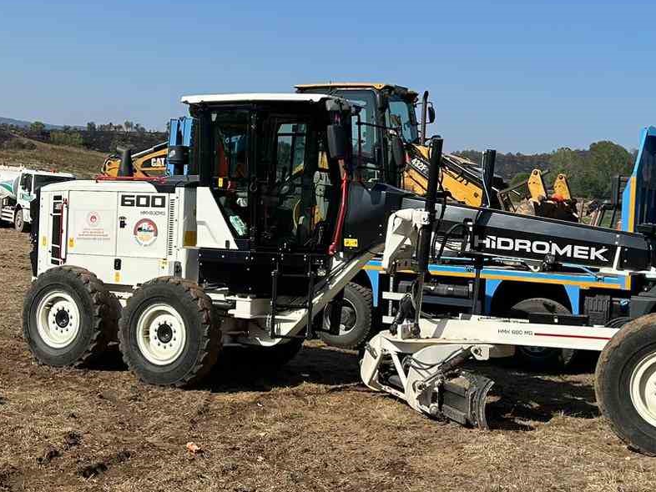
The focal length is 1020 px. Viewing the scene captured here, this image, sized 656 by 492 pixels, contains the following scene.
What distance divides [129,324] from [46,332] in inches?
55.8

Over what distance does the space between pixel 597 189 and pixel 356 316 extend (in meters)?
23.8

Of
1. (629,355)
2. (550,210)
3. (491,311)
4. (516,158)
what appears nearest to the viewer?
(629,355)

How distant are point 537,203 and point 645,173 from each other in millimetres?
4661

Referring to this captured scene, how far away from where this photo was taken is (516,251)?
31.6ft

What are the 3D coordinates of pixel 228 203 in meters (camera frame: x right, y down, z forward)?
(-1.08, -0.45, 10.89)

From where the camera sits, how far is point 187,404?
1005cm

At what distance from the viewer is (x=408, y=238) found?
977cm

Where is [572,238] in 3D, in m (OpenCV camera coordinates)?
(2.20, -0.07, 9.35)

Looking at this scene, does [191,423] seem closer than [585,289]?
Yes

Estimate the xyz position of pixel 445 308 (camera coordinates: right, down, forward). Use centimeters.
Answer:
(141, 75, 1243)

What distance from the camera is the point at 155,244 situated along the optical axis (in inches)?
444

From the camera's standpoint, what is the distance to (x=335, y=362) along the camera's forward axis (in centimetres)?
1300

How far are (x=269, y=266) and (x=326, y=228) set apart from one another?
0.72 metres

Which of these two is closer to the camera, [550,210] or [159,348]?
[159,348]

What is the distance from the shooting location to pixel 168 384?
10566 mm

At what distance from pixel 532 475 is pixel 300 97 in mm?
4458

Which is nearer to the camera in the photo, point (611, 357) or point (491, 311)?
point (611, 357)

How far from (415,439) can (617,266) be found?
238 centimetres

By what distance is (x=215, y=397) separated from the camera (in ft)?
34.5

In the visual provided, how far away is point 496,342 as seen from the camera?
9.38 m

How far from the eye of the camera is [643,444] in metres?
8.28

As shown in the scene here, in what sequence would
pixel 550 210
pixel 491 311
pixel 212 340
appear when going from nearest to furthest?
pixel 212 340
pixel 491 311
pixel 550 210
